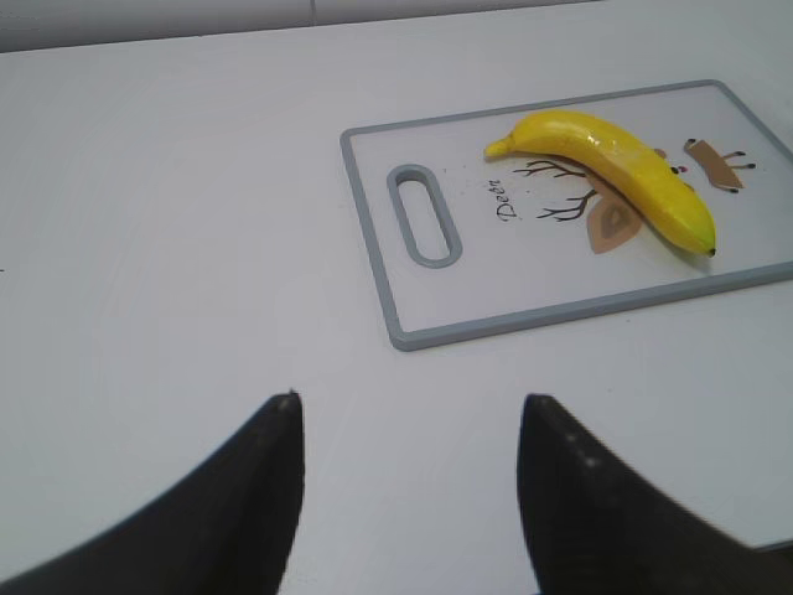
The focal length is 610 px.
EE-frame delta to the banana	Right by 14.0 cm, then up by 0.9 cm, then forward by 38.2 cm
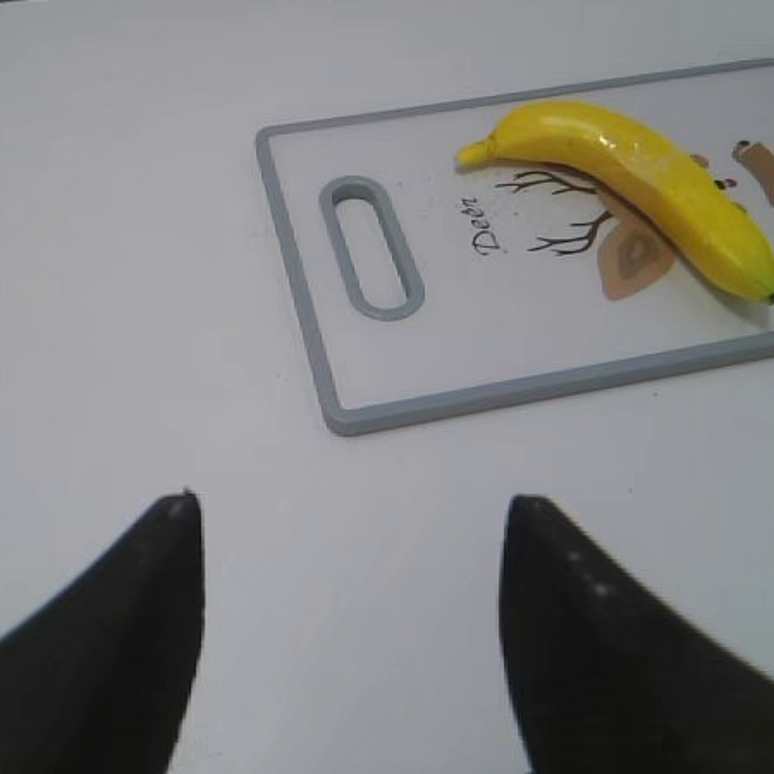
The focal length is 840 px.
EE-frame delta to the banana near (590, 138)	Right by 13.8 cm, then up by 1.0 cm, then forward by 38.4 cm
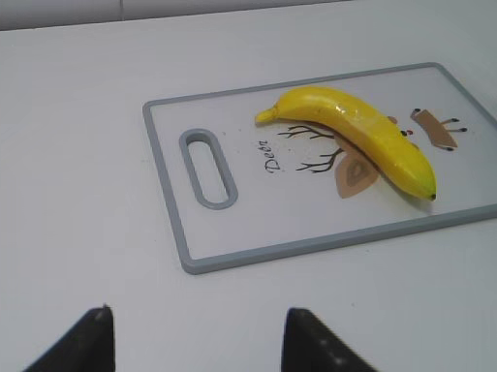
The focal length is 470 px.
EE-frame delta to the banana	Right by 14.0 cm, then up by 0.9 cm, then forward by 38.3 cm
